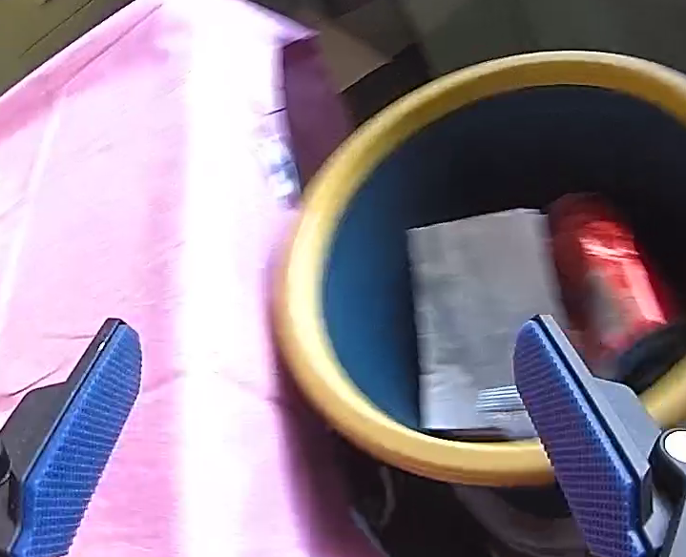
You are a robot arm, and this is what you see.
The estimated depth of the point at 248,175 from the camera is 33.1 centimeters.
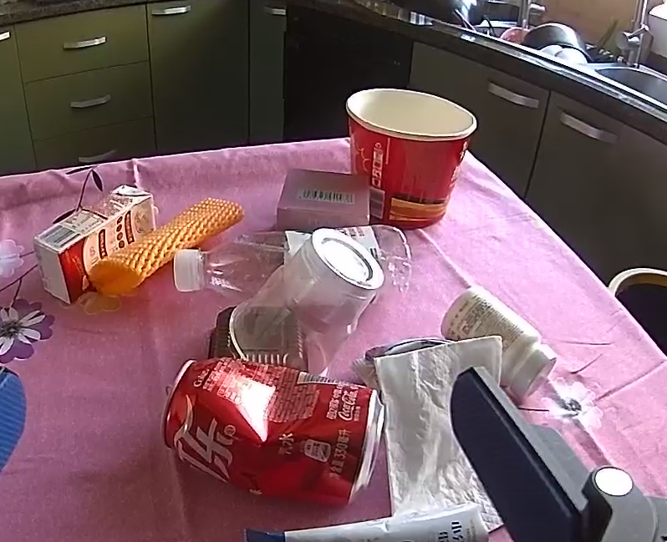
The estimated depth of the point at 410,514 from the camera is 26.7 centimeters.
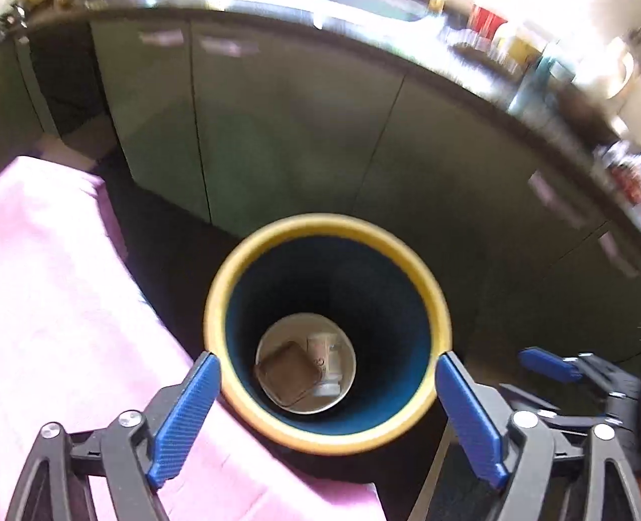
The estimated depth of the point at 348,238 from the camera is 33.4 centimeters.
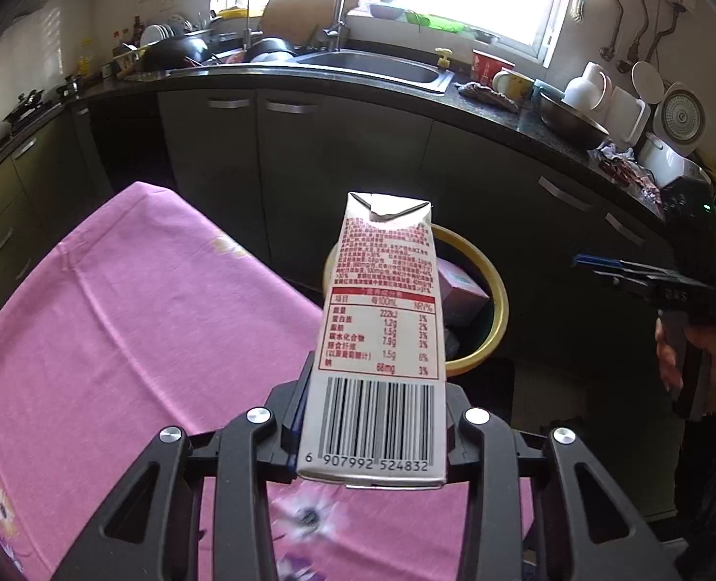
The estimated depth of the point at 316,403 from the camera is 7.1 centimeters.
